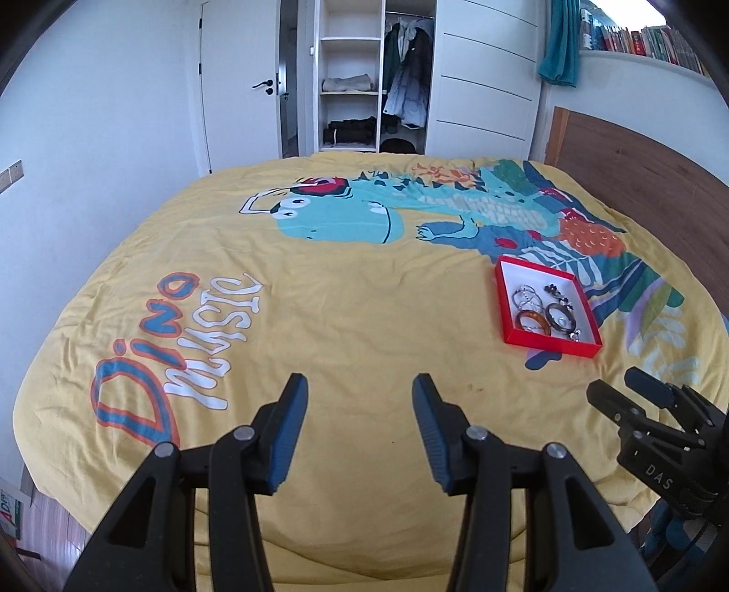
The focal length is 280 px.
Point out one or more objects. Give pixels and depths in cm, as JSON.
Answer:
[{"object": "shallow red box", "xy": [554, 343], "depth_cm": 38.8}]

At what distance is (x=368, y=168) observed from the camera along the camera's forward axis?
3.336 ft

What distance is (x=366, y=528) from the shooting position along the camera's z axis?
0.220 metres

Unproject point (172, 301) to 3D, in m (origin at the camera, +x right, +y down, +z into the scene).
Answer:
(-0.363, -0.012, 0.451)

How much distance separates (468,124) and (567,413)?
5.487 feet

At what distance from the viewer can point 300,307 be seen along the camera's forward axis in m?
0.466

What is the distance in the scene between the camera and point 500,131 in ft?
4.435

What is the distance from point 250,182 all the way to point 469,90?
4.421 feet

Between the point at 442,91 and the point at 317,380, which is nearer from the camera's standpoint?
the point at 317,380

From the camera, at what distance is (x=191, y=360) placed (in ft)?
1.154

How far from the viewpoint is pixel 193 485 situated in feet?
0.203

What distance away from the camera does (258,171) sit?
3.517 ft

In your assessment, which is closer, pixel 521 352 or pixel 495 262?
pixel 521 352

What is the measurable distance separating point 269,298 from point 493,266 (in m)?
0.462

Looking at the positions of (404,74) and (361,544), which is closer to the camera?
(361,544)

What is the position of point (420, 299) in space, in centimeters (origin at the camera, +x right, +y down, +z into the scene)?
(10.4, -1.3, 48.2)

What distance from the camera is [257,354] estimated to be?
38.2 centimetres

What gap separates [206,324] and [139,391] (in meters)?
0.161
